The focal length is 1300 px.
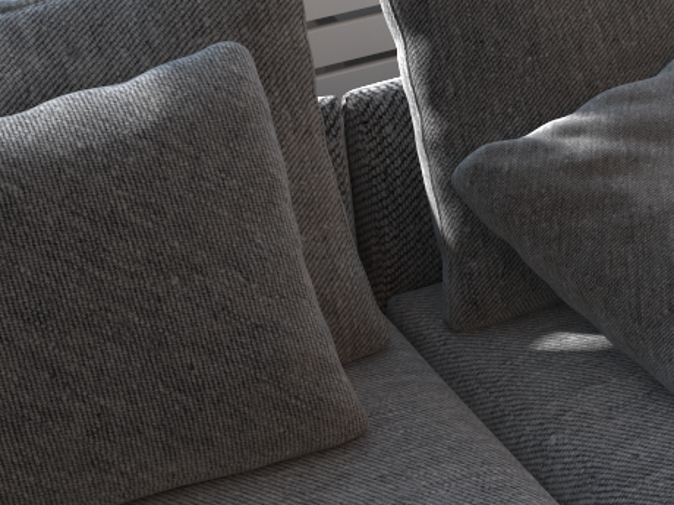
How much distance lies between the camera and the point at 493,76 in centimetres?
152

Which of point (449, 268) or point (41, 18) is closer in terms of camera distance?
point (41, 18)

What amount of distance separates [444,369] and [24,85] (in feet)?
1.95

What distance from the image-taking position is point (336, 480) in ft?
4.31

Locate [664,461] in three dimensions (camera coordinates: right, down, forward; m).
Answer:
(0.33, 0.21, 1.31)

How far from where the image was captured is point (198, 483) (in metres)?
1.33

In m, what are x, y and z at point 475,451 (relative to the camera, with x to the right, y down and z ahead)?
(0.14, 0.21, 1.36)

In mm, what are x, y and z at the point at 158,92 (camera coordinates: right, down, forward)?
(-180, -162, 1313)

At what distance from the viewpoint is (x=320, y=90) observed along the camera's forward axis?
1836mm

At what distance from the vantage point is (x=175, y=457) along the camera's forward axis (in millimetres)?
1277

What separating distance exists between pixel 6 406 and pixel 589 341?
0.67 metres

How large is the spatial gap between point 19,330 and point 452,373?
21.8 inches

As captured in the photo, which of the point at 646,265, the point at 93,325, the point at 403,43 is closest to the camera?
the point at 93,325

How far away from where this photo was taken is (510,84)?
60.0 inches

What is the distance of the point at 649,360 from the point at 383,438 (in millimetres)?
295

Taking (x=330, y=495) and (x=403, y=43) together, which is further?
(x=403, y=43)

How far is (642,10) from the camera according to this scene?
155 centimetres

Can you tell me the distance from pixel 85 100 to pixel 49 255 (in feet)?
0.56

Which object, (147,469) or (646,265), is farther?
(646,265)

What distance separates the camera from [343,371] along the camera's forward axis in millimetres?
1366

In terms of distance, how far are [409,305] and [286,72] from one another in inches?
14.6

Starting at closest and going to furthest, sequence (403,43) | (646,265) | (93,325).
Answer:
(93,325), (646,265), (403,43)

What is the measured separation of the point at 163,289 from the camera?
1.27 meters
